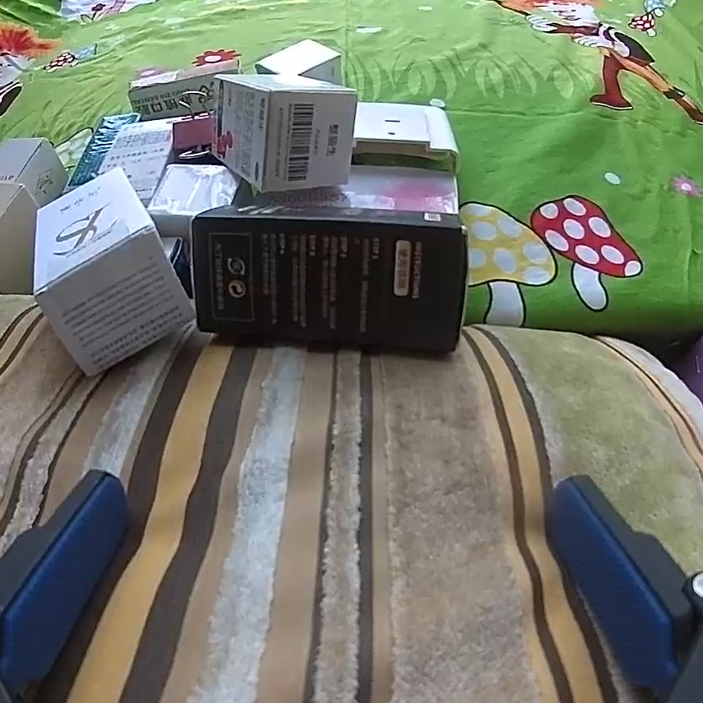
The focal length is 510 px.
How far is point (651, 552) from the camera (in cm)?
7.3
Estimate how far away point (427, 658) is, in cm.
7.5
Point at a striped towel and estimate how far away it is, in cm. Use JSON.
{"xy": [337, 661], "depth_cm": 7.5}
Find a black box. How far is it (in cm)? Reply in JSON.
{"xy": [346, 275], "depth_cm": 14.7}
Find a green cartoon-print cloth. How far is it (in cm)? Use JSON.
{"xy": [648, 182], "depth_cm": 25.6}
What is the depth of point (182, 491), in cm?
10.8
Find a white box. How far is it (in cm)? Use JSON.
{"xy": [108, 290], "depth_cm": 14.0}
